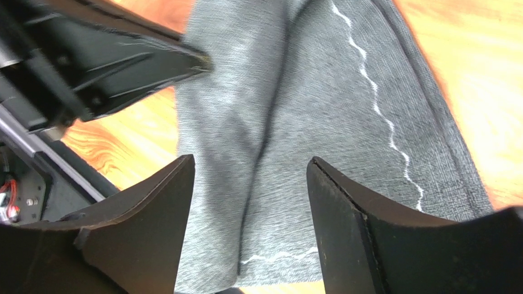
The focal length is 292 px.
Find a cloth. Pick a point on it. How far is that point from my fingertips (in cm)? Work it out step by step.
Where the fingertips would meet: at (248, 164), depth ≈ 14.9 cm
Cloth: at (304, 91), depth ≈ 19.1 cm
Forward = object depth − fingertip depth = 19.1 − 14.9 = 4.2 cm
Right of the fingertips ≈ 3.6 cm
Down from the fingertips ≈ -4.3 cm
Distance = √(forward² + right² + down²) = √(4.2² + 3.6² + (-4.3)²) = 7.0 cm
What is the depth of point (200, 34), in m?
0.177
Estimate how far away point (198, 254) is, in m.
0.200
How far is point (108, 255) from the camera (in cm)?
6.3
